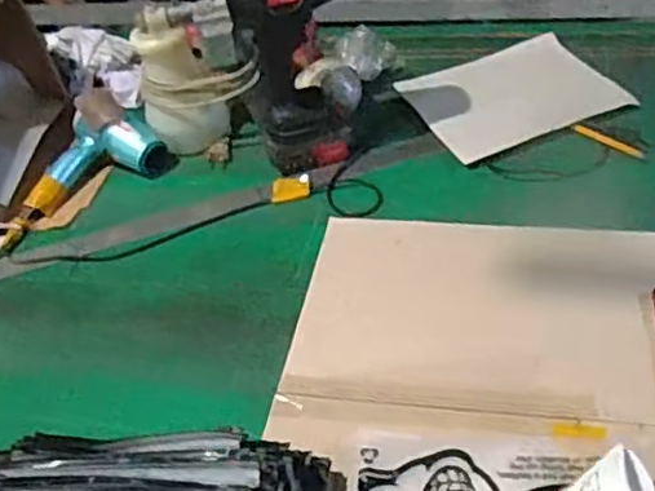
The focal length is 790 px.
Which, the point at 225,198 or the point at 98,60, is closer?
the point at 225,198

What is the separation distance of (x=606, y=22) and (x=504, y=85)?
297 millimetres

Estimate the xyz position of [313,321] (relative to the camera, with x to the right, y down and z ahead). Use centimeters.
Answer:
(-1.5, 8.1, 85.2)

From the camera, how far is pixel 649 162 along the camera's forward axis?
96.1cm

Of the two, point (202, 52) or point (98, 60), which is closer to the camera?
point (202, 52)

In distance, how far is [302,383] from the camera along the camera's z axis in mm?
783

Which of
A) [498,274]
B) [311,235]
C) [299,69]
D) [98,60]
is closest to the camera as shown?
[498,274]

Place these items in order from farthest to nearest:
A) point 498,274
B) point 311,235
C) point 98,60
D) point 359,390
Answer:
point 98,60
point 311,235
point 498,274
point 359,390

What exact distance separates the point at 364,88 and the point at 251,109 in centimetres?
16.7

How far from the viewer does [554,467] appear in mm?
676

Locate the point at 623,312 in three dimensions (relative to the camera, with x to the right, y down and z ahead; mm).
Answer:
(303, 68, 797)

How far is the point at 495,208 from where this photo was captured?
3.119ft

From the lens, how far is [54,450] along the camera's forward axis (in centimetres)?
67.9

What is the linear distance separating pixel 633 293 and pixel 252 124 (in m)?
0.599

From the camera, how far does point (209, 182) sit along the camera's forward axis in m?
1.067

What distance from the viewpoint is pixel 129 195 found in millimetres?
1062

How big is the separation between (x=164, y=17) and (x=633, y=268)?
2.135 ft

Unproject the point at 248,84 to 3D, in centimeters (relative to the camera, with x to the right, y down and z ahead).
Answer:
(-10.7, -21.8, 108.1)

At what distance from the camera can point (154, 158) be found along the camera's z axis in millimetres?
1089

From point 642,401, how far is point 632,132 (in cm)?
41.8

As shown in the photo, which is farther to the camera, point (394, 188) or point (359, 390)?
point (394, 188)

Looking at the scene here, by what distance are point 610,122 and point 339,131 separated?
0.355 meters

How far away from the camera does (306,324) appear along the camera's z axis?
85.0cm
